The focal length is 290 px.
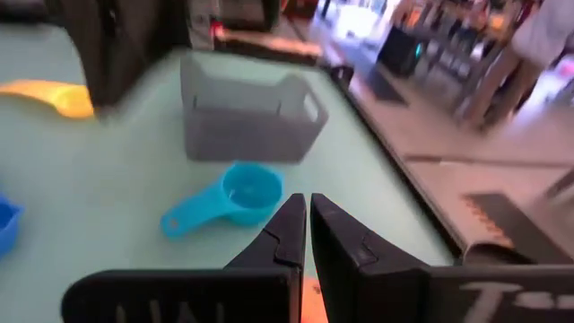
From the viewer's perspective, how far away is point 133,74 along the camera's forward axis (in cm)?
15.1

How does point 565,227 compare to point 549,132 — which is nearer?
point 565,227

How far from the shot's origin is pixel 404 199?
0.449 metres

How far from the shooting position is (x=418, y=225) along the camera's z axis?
0.416m

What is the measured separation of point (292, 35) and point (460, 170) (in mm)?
2176

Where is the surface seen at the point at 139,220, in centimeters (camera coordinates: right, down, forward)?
(-14.8, 6.2, 30.0)

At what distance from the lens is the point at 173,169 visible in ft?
1.189

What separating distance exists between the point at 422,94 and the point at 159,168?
324.6 cm

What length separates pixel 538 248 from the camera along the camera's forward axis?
1716mm

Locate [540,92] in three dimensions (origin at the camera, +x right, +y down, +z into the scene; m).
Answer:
(3.625, -0.953, 4.082)

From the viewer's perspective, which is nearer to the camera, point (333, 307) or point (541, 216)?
point (333, 307)

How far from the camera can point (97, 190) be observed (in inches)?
12.20

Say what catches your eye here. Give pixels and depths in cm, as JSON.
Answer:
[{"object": "cyan cup", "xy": [224, 201], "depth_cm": 29.8}]

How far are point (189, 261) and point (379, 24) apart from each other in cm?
448.3

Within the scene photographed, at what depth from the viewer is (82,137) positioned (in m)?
0.356

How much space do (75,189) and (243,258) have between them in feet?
1.050

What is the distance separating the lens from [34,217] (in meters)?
0.271

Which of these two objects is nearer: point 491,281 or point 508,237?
point 491,281
